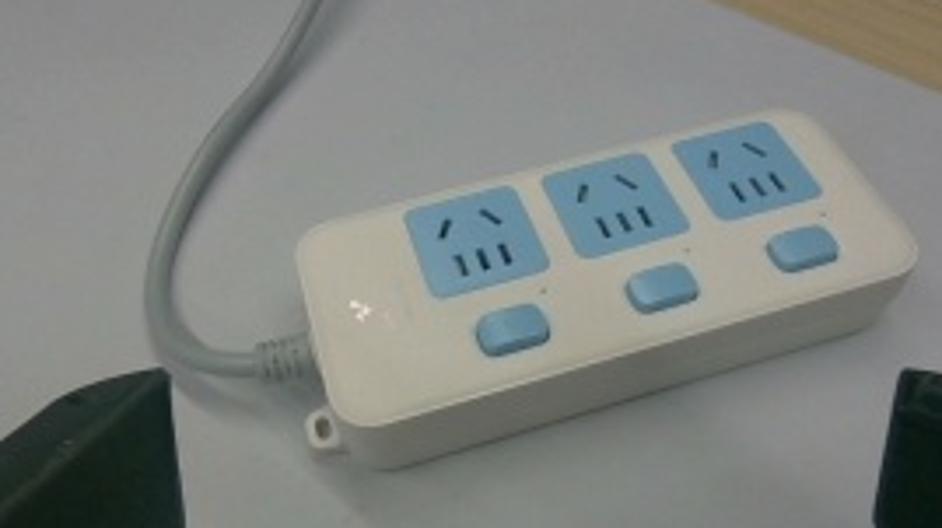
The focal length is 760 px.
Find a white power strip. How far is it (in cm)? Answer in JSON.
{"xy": [541, 291], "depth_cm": 20.4}
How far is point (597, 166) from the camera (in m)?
0.227
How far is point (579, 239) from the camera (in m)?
0.213
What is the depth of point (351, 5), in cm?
32.9
